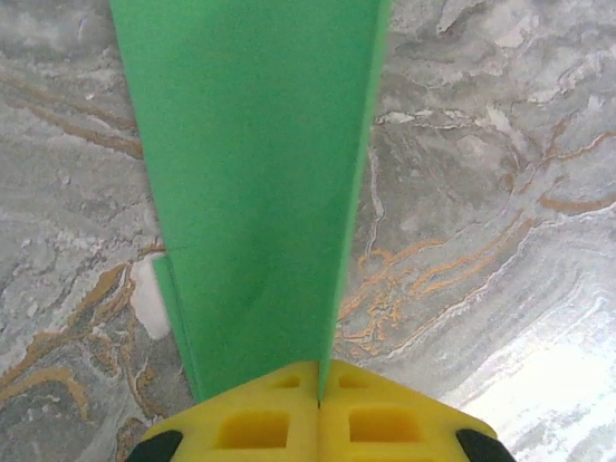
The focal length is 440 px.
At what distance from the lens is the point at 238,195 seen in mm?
110

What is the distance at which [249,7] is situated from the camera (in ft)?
0.389

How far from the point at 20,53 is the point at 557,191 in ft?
0.499

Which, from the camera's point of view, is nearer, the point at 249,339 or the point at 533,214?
the point at 249,339

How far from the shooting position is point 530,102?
134 millimetres

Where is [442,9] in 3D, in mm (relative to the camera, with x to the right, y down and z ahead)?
(43, -70, 136)

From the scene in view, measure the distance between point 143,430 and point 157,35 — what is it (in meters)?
0.097

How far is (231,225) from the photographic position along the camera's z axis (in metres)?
0.108

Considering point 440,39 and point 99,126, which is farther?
point 440,39

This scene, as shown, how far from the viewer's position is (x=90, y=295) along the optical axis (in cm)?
10.0

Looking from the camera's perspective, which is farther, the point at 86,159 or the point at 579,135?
the point at 579,135

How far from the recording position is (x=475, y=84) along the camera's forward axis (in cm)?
13.2

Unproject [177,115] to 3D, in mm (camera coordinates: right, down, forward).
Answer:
(-33, -29, 111)

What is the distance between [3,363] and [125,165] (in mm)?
51

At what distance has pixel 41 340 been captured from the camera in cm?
9.7

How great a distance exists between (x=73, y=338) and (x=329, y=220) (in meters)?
0.066

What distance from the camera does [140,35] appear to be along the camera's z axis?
11.4 cm

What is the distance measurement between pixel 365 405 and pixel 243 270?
0.156 ft

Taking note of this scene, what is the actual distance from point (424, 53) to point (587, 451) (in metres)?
0.118

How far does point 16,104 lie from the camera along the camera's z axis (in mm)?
107

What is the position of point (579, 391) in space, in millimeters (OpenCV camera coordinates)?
(72, 42, 115)
